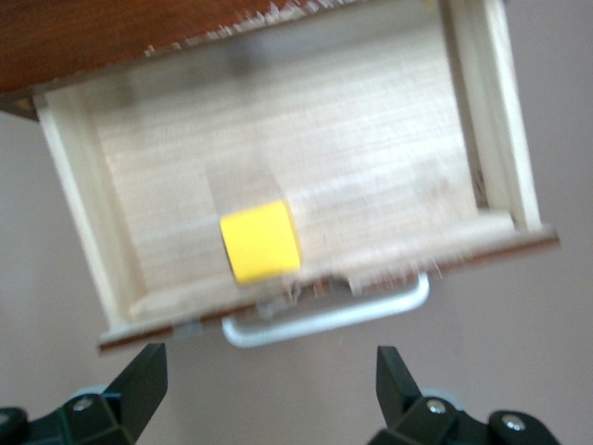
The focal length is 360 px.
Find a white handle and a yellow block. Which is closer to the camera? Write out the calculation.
White handle: pixel (365, 310), depth ≈ 28.5 cm
Yellow block: pixel (260, 234), depth ≈ 25.3 cm
Compare the depths: 25.3 < 28.5
Closer: yellow block
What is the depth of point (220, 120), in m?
0.292
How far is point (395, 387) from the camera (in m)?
0.118
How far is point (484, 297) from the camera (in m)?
0.410
